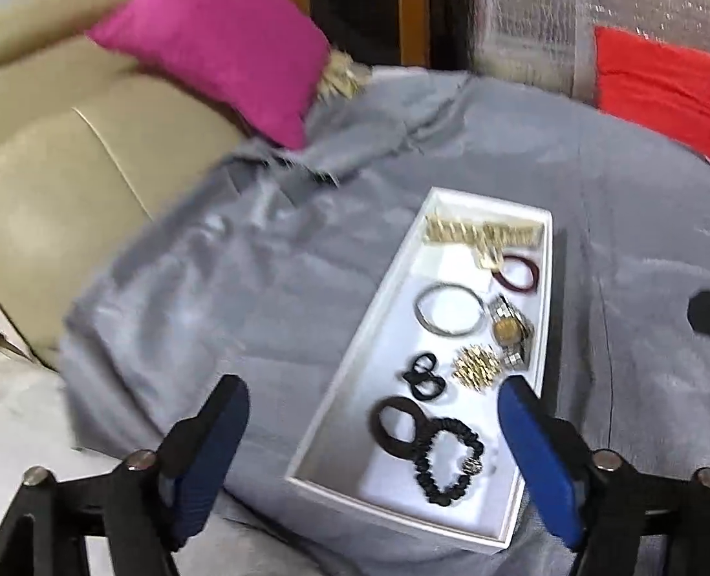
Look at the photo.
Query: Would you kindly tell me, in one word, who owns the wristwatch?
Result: Unknown
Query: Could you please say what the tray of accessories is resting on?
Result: On a grey cloth
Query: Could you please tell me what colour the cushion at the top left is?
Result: The cushion at the top left is magenta.
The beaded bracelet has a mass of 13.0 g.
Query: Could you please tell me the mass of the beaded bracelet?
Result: 13.0 g
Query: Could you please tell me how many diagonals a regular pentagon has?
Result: A regular pentagon has five diagonals.
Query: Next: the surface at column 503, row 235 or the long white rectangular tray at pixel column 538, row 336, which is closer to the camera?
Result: That would be the long white rectangular tray at pixel column 538, row 336.
